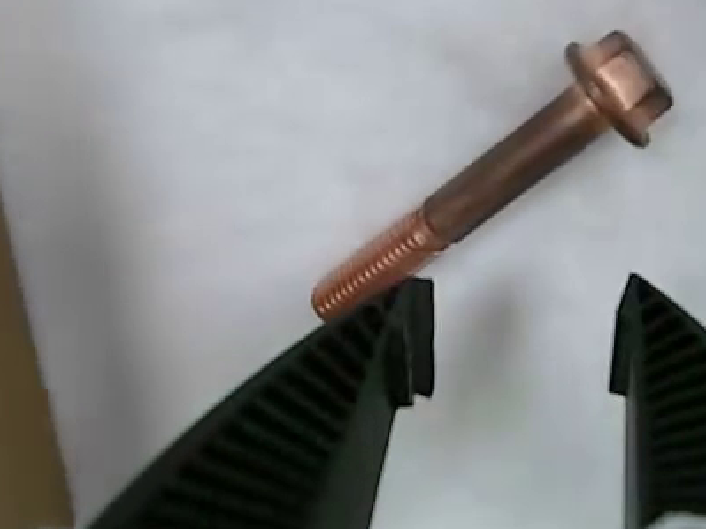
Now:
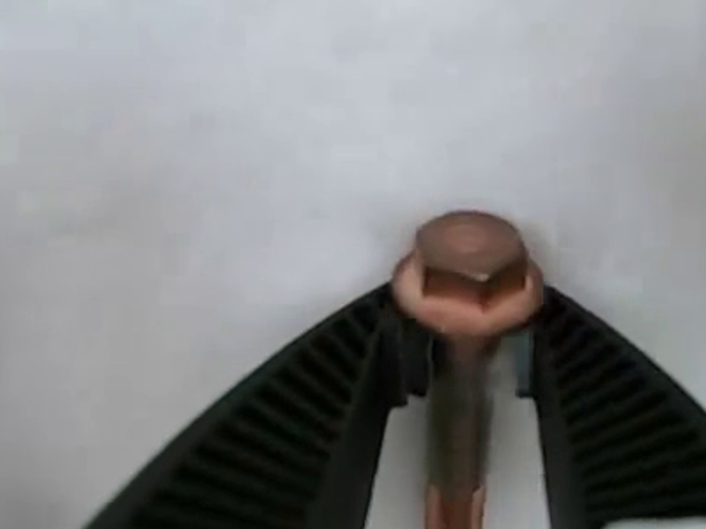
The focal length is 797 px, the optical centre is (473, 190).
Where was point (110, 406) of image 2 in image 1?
[207, 206]
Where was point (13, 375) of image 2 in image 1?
[130, 168]
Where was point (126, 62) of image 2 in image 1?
out of view
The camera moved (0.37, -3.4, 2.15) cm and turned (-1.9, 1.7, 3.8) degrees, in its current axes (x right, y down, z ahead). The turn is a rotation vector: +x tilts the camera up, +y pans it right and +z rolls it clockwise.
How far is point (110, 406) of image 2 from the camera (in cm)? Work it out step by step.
In image 1: (207, 206)
Lens distortion: small
Corrected for the turn = (207, 206) rotated by (1.9, -1.7, -3.8) degrees = (181, 198)
Shift in y = 198 − 406 = -208 px
Pixels from centre = 198 − 190 = 8 px
Depth = (focal length × move down − pixels from centre × move ahead) ÷ shift = (797 × (-3.4) − 8 × 2.15) ÷ (-208) = (-2709.8 − 17.2) ÷ (-208) = -2727 ÷ (-208) = 13.1 cm
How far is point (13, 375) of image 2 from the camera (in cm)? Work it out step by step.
In image 1: (130, 168)
Lens distortion: small
Corrected for the turn = (130, 168) rotated by (1.9, -1.7, -3.8) degrees = (100, 165)
Shift in y = 165 − 375 = -210 px
Pixels from centre = 165 − 190 = -25 px
Depth = (focal length × move down − pixels from centre × move ahead) ÷ shift = (797 × (-3.4) − (-25) × 2.15) ÷ (-210) = (-2709.8 − (-53.75)) ÷ (-210) = -2656.05 ÷ (-210) = 12.6 cm
